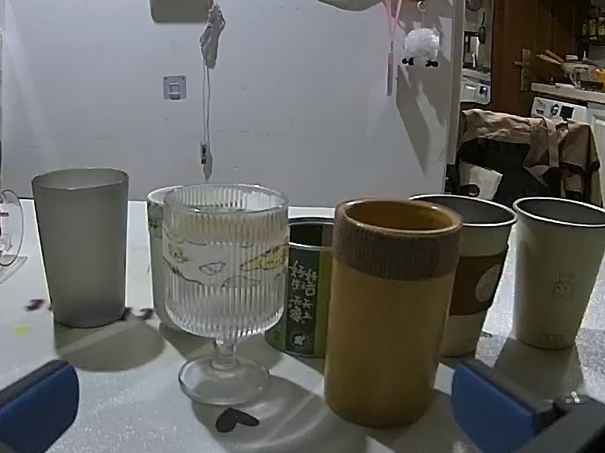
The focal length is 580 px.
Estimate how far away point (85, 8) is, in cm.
129.5
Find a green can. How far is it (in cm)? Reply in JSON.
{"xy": [309, 286], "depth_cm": 38.4}
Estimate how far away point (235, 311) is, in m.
0.31
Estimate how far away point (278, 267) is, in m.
0.32
